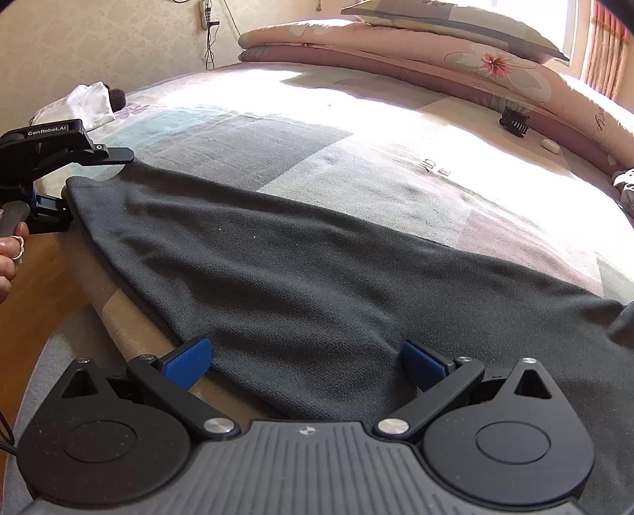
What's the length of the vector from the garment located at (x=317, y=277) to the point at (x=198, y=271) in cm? 7.5 cm
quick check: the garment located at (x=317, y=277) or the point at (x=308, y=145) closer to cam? the garment located at (x=317, y=277)
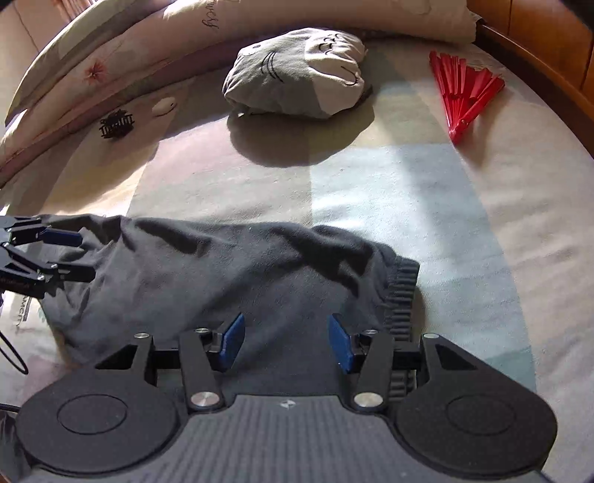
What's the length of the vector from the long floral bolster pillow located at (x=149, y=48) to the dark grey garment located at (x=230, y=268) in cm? 56.7 cm
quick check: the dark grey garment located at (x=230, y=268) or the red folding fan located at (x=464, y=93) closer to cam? the dark grey garment
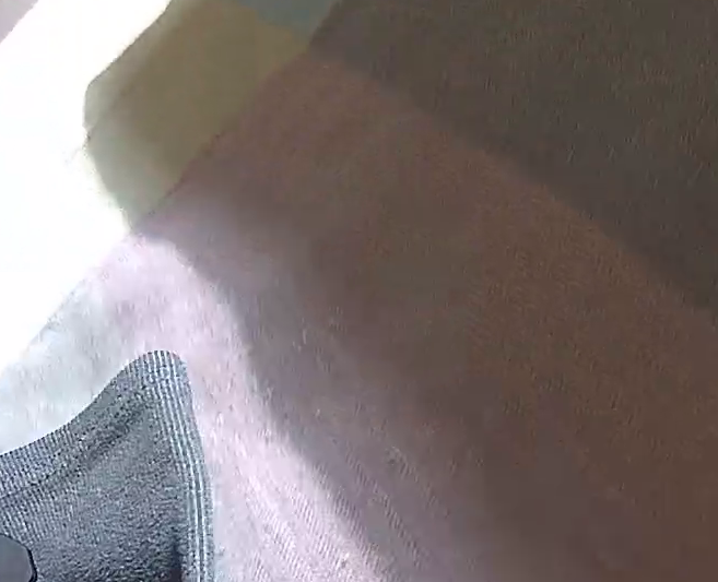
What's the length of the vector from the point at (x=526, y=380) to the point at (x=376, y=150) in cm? 9.6 cm
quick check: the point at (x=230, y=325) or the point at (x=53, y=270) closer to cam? the point at (x=230, y=325)
